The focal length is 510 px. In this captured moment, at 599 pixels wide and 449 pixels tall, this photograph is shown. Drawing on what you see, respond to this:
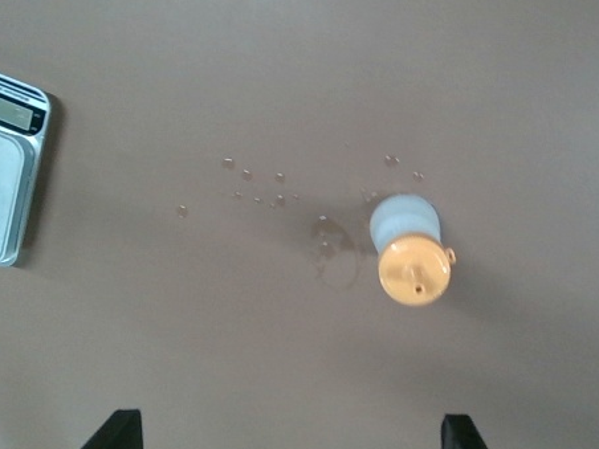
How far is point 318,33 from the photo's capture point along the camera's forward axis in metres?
0.506

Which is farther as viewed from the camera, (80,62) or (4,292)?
(4,292)

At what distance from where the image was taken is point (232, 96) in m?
0.532

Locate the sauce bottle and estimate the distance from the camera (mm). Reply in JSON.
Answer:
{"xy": [411, 245], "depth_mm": 374}

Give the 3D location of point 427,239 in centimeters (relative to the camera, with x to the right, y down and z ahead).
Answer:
(9.6, 1.1, 37.8)

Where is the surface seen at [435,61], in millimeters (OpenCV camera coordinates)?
(132, -158, 493)

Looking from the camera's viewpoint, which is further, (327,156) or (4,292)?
(4,292)

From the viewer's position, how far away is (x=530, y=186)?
0.503 metres

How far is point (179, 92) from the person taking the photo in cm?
54.0

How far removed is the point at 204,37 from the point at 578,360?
0.519 meters

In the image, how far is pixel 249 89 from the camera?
0.528 meters

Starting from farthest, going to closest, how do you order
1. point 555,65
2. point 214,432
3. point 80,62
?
point 214,432 > point 80,62 > point 555,65

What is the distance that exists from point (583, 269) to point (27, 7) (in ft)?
2.083

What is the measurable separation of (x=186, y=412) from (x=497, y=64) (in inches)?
20.48

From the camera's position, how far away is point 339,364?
0.576m

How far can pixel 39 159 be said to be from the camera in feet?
1.842

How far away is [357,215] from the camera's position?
1.763ft

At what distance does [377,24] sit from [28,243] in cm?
45.5
